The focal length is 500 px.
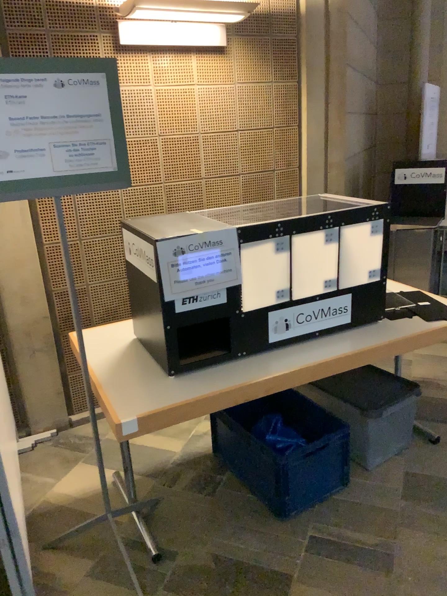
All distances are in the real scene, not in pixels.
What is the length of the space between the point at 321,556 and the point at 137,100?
2292 mm

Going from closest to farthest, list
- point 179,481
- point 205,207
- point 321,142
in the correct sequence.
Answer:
1. point 179,481
2. point 205,207
3. point 321,142

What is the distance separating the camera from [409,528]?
6.56 ft

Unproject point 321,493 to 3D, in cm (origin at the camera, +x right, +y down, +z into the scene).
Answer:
(44, 89, 219)

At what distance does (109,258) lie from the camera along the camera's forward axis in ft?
9.05

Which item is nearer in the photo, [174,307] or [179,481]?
[174,307]

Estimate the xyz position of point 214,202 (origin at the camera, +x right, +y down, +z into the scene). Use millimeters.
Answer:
(-50, -538, 3002)

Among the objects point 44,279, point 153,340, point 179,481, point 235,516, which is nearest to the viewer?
point 153,340

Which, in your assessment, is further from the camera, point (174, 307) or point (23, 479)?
point (23, 479)

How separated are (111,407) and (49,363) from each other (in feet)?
4.17

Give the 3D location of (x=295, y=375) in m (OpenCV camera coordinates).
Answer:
(0.27, 0.31, 1.85)

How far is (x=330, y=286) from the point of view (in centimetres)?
202

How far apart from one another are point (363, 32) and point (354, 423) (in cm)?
365

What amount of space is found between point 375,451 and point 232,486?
70 centimetres

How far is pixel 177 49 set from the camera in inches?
104

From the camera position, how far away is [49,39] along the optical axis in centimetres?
237

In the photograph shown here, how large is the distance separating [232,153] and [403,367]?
5.68 ft

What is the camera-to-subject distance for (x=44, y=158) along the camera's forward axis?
153cm

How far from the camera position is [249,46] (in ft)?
9.37

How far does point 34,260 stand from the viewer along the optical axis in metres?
2.56

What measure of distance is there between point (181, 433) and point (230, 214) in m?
1.34

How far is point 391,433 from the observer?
7.99ft
